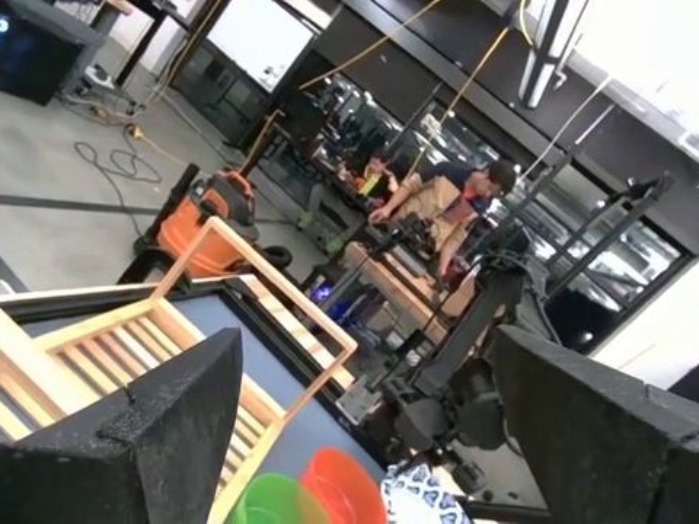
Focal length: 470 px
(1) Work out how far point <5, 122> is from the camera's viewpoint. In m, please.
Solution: Approx. 2.98 metres
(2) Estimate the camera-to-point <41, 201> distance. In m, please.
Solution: Approx. 2.57 metres
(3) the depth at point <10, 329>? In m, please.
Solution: Approx. 0.25 metres
